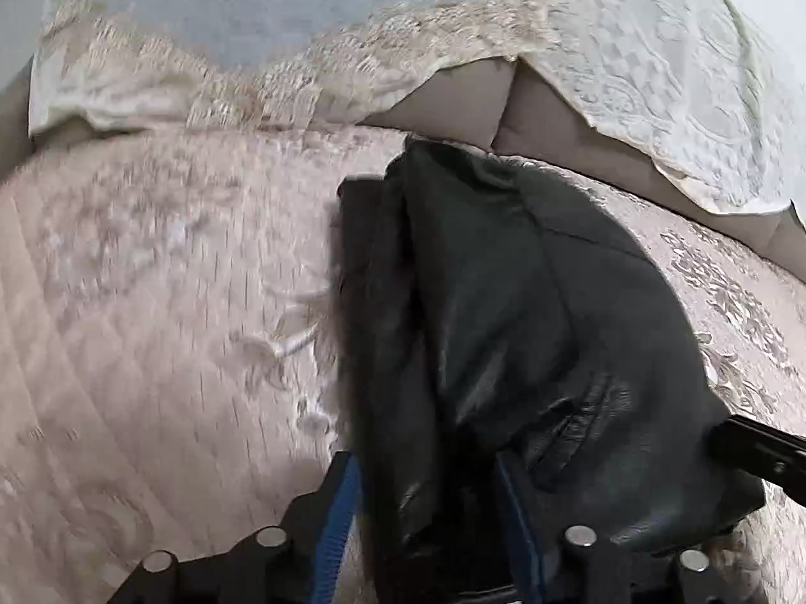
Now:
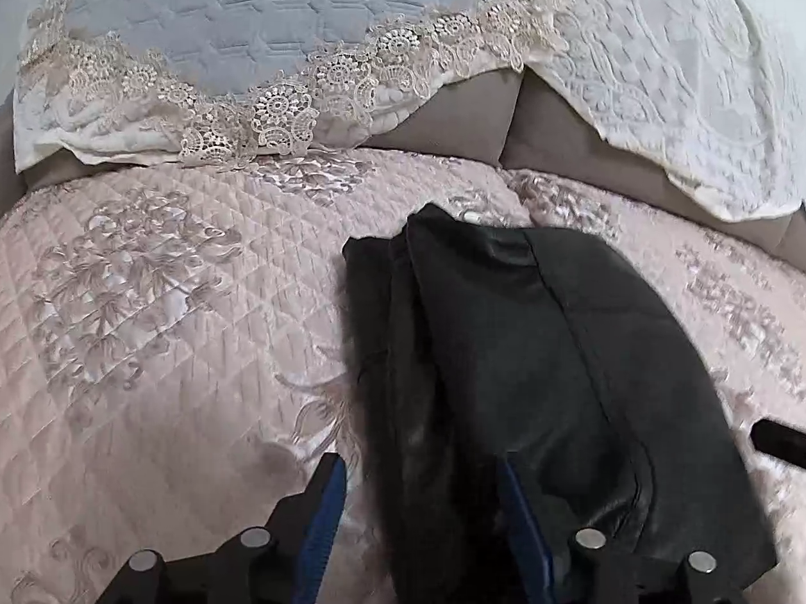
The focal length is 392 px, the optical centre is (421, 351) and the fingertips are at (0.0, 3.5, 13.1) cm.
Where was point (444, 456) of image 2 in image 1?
[414, 355]
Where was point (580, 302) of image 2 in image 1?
[558, 226]
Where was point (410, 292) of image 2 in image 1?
[397, 204]
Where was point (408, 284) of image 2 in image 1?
[395, 197]
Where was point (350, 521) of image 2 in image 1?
[320, 412]
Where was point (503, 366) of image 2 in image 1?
[479, 275]
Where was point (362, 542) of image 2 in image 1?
[331, 433]
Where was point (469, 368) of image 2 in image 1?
[446, 272]
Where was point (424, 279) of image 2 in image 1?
[411, 191]
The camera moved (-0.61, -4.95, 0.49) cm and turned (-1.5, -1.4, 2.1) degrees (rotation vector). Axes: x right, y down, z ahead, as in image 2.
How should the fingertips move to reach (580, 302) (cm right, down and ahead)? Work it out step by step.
Same point in image 1: (558, 226)
Lens distortion: too large to triangulate
Depth ≈ 18.4 cm
Right of the camera ≈ 8.0 cm
Down from the camera ≈ -2.5 cm
From the fingertips = (right, down, depth) - fingertips = (8.0, -2.5, 18.4) - (0.0, 3.5, 13.1) = (8.0, -6.0, 5.3) cm
Between the fingers? no
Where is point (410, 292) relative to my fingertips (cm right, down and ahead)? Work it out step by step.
Same point in image 1: (397, 204)
Lens distortion: small
Without the rotation = (397, 204) rotated by (1.5, 1.4, -2.1) degrees = (401, 193)
Parallax in y = 193 - 292 = -99 px
Pixels from centre = 193 - 351 = -158 px
Depth = (focal length × move down - pixels from centre × move ahead) / parallax = (392 × (-4.95) - (-158) × 0.49) / (-99) = (-1940.4 - (-77.42)) / (-99) = -1862.98 / (-99) = 18.8 cm
Right of the camera = (x - centre x) × depth / focal length = (410 - 421) × 18.8 / 392 = -0.5 cm
Down from the camera = (y - centre y) × depth / focal length = (292 - 351) × 18.8 / 392 = -2.8 cm
From the fingertips = (right, down, depth) - fingertips = (-0.5, -2.8, 18.8) - (0.0, 3.5, 13.1) = (-0.5, -6.3, 5.7) cm
Between the fingers? no
